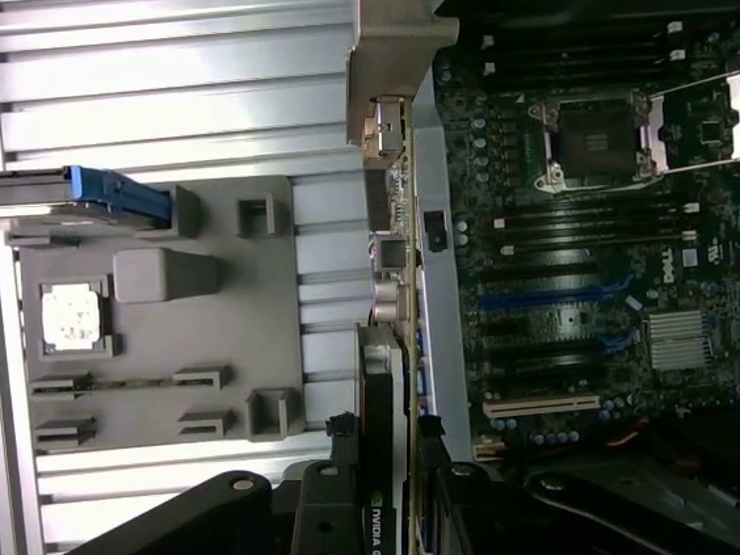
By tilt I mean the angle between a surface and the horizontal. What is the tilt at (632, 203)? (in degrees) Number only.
2
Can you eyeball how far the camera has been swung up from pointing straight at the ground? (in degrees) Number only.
2
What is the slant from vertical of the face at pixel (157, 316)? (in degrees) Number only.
88
